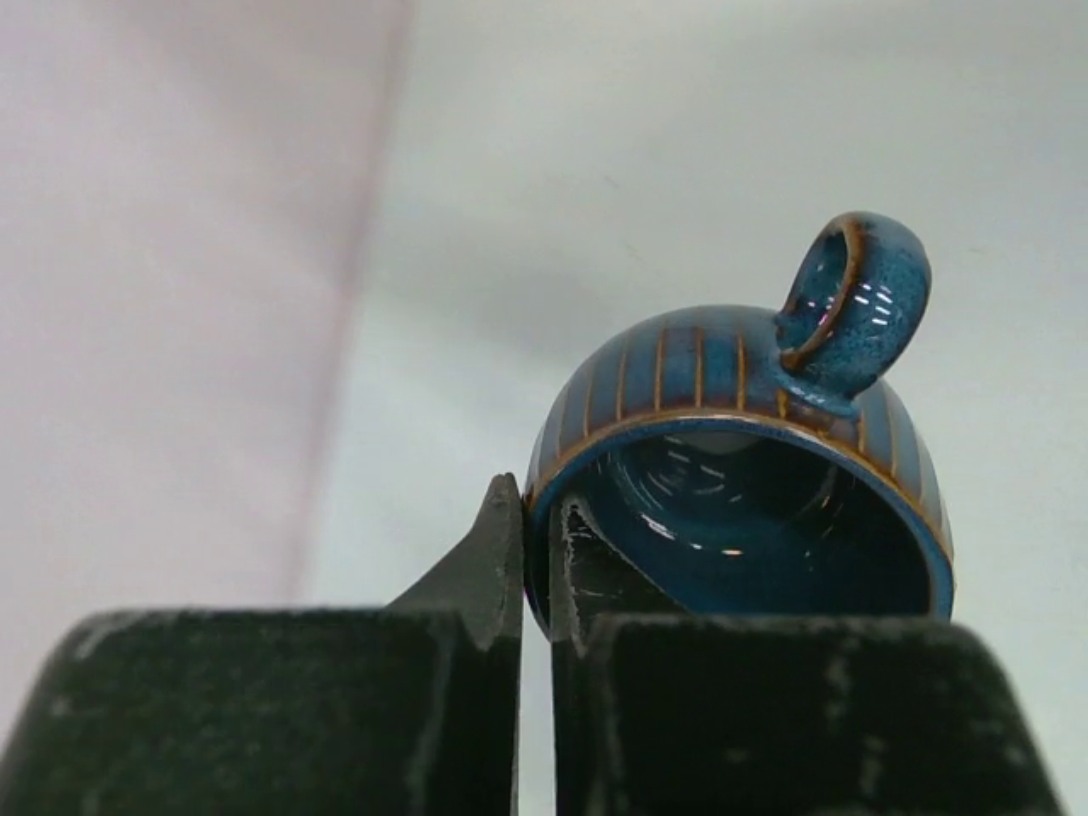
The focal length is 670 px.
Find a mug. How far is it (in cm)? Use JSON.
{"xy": [738, 449], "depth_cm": 16.0}
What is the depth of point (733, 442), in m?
0.160
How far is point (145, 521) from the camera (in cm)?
52.8
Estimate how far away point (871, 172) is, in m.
0.339
